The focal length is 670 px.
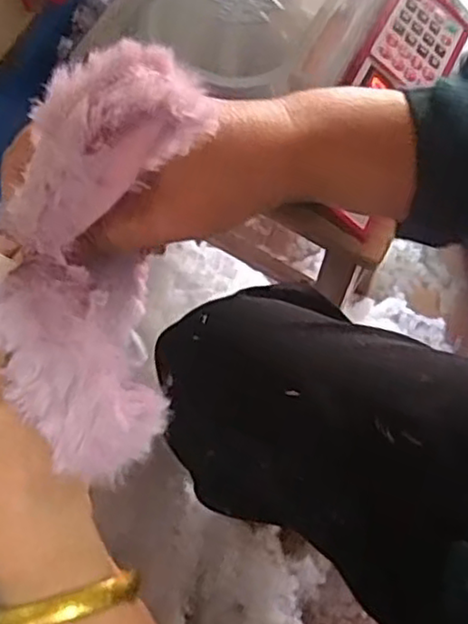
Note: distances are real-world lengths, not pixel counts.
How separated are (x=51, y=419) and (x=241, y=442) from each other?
0.243 meters

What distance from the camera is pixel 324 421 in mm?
447

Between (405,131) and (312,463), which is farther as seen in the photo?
(312,463)

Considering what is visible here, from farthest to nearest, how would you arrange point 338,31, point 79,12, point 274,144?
point 338,31 → point 79,12 → point 274,144

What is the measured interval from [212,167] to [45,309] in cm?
8.7

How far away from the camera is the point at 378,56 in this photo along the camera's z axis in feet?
2.116

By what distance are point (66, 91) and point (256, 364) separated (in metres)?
0.297

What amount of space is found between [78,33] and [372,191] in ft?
1.390

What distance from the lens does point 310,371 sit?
0.462 metres

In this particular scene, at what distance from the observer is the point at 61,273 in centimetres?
25.3

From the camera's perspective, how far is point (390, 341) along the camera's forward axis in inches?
19.31

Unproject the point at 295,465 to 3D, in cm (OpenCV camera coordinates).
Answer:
(4.1, 10.3, 45.7)

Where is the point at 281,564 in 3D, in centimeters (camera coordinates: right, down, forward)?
(5.9, 31.2, 84.4)

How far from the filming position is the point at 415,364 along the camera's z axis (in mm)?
475

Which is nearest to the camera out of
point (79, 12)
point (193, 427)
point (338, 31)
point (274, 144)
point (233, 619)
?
point (274, 144)

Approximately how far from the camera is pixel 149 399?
0.821 feet

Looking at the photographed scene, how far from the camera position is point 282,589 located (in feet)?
2.761

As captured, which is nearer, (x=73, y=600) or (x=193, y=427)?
(x=73, y=600)

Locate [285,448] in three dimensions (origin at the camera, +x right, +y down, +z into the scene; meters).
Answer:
(0.035, 0.092, 0.460)

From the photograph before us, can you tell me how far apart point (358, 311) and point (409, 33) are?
449 mm

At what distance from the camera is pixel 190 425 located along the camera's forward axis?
506mm

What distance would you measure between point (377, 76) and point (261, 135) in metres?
0.414

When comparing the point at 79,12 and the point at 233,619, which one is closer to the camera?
the point at 79,12
